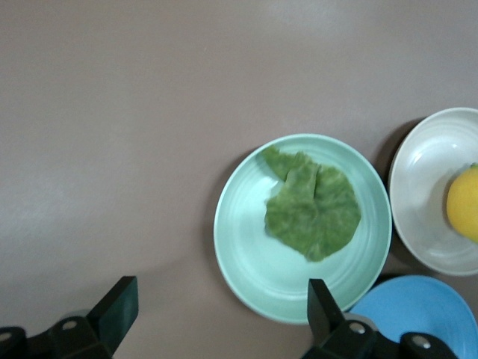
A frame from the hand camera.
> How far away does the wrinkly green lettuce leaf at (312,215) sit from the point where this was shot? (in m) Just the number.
0.309
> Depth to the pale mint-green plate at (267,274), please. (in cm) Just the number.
30.9
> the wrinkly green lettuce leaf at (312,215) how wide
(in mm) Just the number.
102
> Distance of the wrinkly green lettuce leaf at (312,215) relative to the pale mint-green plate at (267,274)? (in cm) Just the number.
8.0
